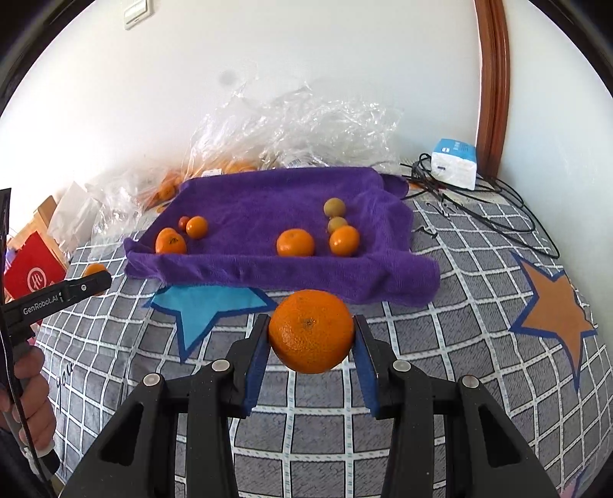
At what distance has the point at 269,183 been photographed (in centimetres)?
37.3

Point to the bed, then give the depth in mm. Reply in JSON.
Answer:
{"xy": [441, 345], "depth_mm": 171}

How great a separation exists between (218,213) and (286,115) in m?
0.24

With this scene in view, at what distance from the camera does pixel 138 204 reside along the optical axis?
1.081ft

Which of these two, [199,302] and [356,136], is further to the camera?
[356,136]

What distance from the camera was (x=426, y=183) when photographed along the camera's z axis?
0.36 metres

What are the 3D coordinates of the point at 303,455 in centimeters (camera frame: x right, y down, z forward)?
(-0.5, 13.4, 12.2)

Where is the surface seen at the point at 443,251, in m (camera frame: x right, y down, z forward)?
(0.149, -0.011, 0.236)

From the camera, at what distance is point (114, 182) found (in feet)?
1.23

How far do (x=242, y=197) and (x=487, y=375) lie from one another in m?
0.40

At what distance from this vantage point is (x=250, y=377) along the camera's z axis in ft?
0.24

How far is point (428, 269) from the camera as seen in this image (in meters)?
0.18

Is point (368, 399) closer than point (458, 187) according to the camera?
Yes

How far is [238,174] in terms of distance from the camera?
14.83 inches

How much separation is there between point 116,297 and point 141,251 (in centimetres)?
7.6

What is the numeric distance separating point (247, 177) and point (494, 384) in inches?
16.90

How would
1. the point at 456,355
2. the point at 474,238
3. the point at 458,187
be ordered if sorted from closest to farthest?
the point at 456,355, the point at 474,238, the point at 458,187

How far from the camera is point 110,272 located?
0.29 m
